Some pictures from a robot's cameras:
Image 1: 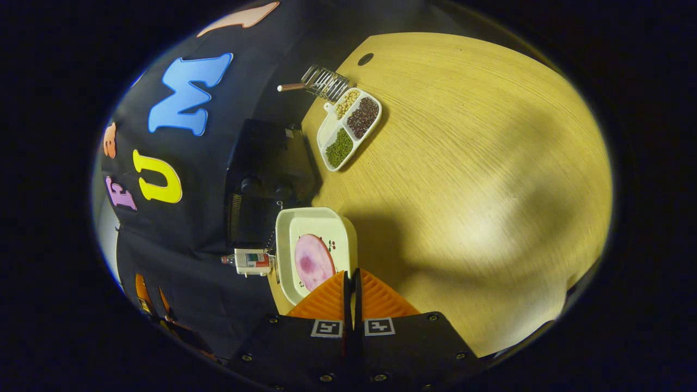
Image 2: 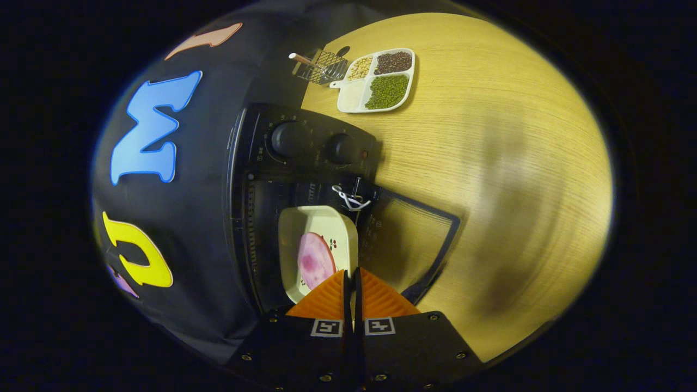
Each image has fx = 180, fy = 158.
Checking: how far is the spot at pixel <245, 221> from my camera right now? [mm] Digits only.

149

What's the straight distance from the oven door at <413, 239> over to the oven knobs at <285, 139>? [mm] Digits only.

177

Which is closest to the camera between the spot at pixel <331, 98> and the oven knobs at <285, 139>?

oven knobs at <285, 139>

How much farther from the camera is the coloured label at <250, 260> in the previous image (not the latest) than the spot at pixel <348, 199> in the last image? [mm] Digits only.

355

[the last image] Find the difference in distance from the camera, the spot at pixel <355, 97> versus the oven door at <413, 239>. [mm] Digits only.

63

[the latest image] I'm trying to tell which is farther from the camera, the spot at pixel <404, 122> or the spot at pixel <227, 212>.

spot at pixel <404, 122>

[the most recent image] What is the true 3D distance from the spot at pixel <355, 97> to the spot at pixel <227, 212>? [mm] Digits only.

269

